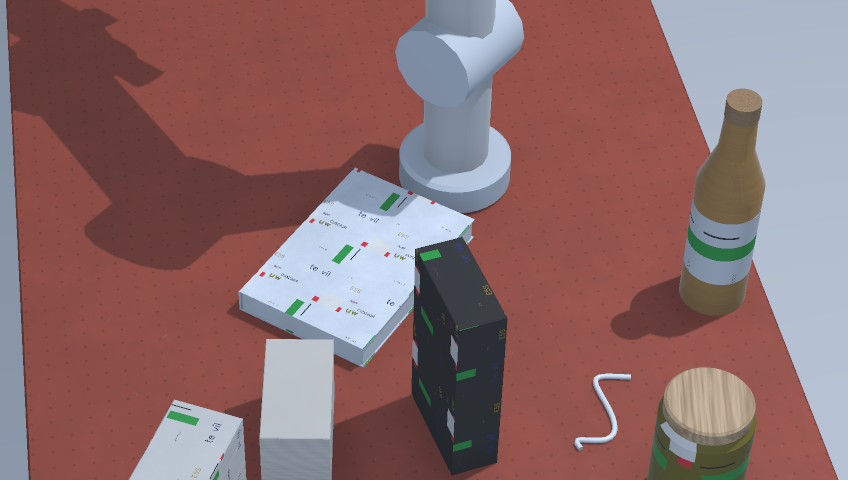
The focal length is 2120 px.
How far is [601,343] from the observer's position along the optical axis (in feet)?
6.170

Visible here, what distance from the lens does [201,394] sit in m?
1.828

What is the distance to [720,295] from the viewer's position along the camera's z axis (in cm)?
188.9

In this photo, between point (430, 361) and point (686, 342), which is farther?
point (686, 342)

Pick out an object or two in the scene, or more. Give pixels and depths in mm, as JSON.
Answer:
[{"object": "box", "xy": [457, 354], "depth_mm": 1664}]

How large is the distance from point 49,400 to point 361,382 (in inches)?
10.59

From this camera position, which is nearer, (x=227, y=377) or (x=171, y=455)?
(x=171, y=455)

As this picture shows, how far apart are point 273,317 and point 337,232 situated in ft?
0.357

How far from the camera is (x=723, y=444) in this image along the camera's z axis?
1.656 m

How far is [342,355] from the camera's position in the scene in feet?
6.110

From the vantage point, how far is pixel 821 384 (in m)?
2.794

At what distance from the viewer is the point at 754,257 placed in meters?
2.959

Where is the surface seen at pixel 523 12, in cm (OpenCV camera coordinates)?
(10.4, -23.8, 221.1)

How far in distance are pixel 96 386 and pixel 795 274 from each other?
1366 mm

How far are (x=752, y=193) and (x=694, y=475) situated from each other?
0.888 feet

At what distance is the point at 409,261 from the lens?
1915mm

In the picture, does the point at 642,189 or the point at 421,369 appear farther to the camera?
the point at 642,189

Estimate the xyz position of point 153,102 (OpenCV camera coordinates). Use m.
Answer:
(-0.268, -0.136, 2.097)
